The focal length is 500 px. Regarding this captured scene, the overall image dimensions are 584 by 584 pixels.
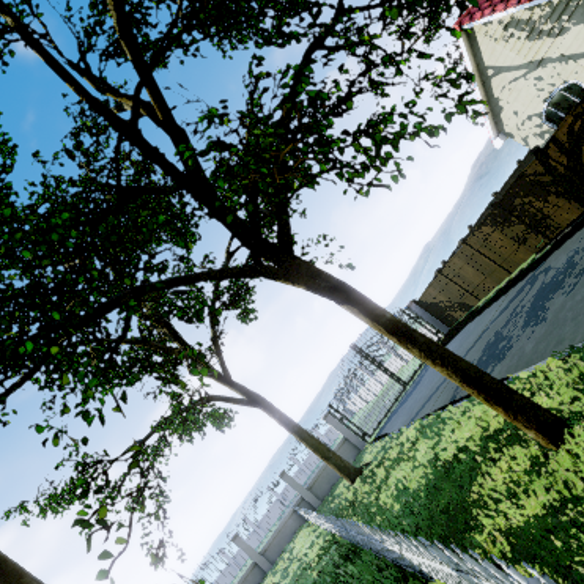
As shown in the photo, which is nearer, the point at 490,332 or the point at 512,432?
the point at 512,432

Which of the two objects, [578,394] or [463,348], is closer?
[578,394]

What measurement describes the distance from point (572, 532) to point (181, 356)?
3.78m

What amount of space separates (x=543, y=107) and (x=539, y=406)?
14.9 metres

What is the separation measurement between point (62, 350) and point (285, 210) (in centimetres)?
400

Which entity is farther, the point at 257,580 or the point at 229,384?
the point at 257,580

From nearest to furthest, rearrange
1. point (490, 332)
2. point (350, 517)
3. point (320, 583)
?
1. point (320, 583)
2. point (350, 517)
3. point (490, 332)

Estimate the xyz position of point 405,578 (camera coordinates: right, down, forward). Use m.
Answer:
(1.68, 4.30, 7.54)

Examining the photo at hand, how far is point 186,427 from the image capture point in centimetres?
1575

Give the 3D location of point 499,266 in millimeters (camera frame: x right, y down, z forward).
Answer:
(8113, -965, 20048)

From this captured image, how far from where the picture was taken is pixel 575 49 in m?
15.8

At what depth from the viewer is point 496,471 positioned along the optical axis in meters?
6.73

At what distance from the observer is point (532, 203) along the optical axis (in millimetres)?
16737

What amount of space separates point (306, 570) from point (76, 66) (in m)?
13.4

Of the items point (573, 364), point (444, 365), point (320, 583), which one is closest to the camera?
point (444, 365)

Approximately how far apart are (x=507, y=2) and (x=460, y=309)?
1295 centimetres

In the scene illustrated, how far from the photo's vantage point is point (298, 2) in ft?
21.1

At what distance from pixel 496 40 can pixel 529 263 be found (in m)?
7.60

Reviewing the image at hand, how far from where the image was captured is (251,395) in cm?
1968

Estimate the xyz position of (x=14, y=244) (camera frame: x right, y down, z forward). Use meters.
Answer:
(-2.73, -0.46, 4.88)

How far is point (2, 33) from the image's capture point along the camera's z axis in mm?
6220

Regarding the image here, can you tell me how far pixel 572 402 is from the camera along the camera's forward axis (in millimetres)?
6861

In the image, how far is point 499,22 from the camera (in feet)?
54.5
